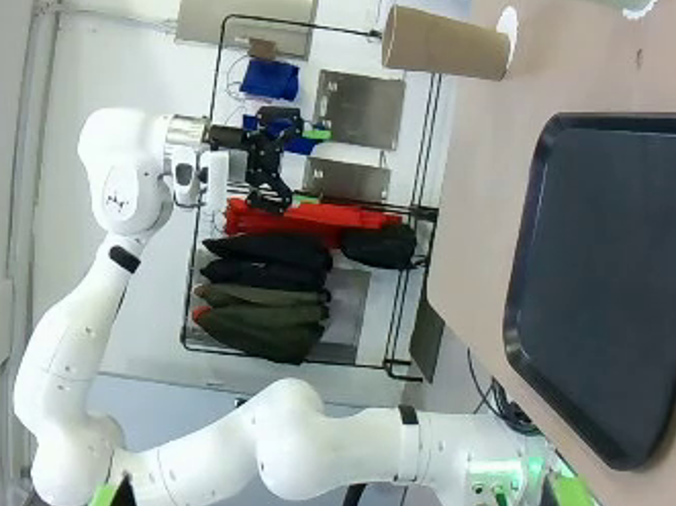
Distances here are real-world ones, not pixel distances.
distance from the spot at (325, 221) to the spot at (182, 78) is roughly 4.0 ft
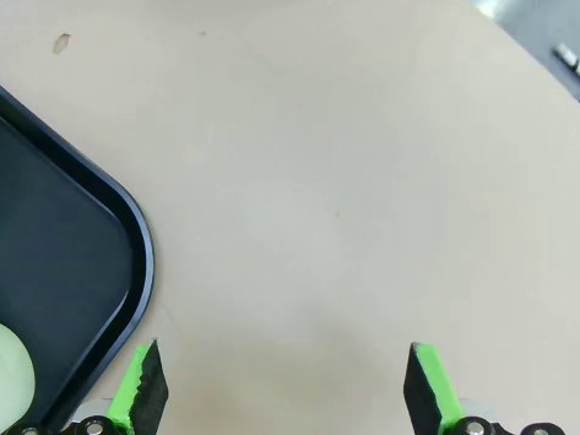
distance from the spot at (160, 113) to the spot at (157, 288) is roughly 0.3 ft
